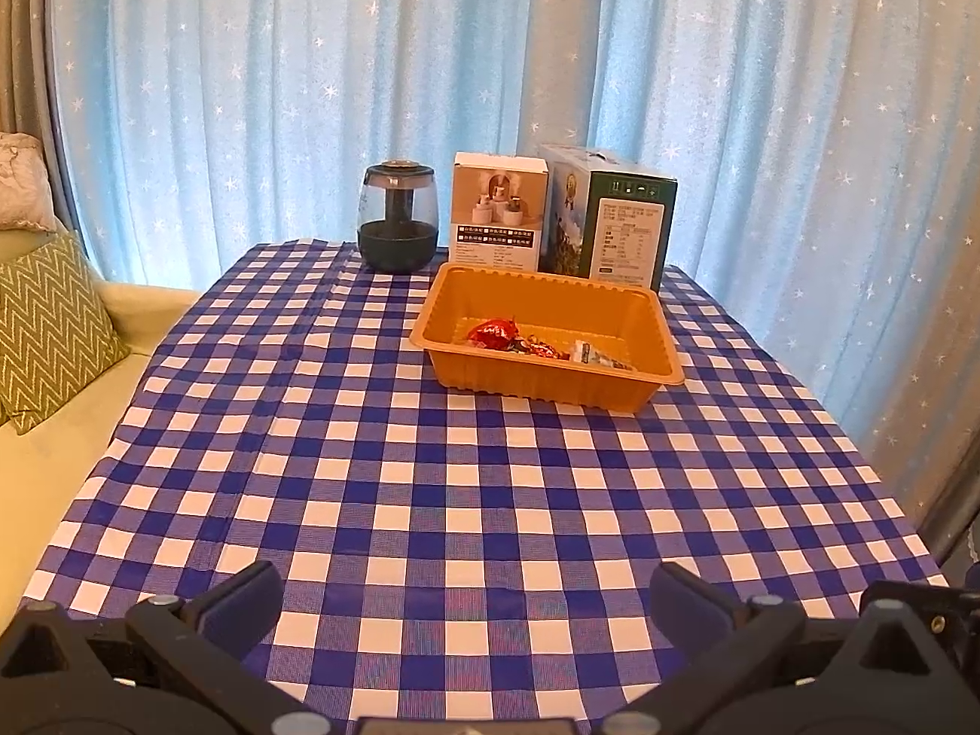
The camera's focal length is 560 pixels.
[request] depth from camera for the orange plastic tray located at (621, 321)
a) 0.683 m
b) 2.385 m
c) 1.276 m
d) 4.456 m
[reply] a
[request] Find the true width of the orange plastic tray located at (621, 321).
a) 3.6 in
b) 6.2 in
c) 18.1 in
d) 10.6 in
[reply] d
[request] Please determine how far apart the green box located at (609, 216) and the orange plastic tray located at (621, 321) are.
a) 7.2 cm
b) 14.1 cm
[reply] b
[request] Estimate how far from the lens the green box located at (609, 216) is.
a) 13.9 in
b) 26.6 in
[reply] b
